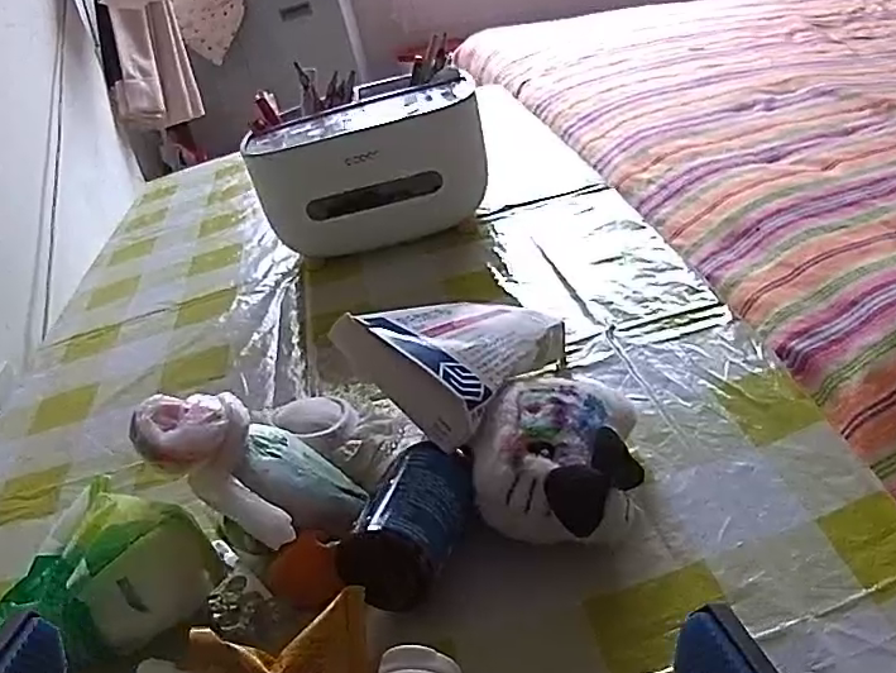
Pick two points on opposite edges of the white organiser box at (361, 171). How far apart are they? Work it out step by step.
Real size ≈ 19.1 cm
Endpoints: (261, 203), (482, 133)
Size in pixels = √((482 − 261)² + (203 − 133)²) = 232 px
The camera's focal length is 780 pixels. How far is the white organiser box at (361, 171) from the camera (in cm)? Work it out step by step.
Depth = focal length × real size / size in pixels = 780 × 19.1 / 232 = 64.2 cm
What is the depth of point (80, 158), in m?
1.402
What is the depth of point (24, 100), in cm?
119.5
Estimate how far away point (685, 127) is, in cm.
74.4
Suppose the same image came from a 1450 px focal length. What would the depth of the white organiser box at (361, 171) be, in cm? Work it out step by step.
Depth = focal length × real size / size in pixels = 1450 × 19.1 / 232 = 119.4 cm
